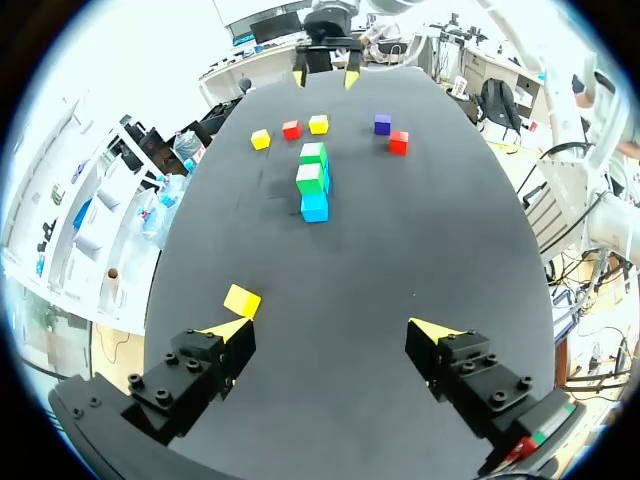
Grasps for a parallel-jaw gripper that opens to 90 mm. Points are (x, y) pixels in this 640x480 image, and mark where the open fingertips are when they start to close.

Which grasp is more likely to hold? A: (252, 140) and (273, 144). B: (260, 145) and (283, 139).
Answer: A

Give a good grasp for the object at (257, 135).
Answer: [[252, 145], [273, 139]]

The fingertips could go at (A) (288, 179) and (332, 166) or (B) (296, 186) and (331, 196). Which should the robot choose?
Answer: B

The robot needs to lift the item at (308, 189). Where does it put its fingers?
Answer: [[294, 196], [332, 191]]

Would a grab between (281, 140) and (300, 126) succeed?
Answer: Yes

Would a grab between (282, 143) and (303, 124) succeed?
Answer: Yes

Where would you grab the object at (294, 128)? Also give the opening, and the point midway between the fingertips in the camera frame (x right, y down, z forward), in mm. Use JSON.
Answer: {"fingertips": [[281, 136], [305, 131]], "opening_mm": 52, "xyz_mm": [-76, -234, 396]}

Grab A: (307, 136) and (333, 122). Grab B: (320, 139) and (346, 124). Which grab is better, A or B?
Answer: A

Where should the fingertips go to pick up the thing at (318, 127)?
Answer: [[308, 128], [332, 127]]

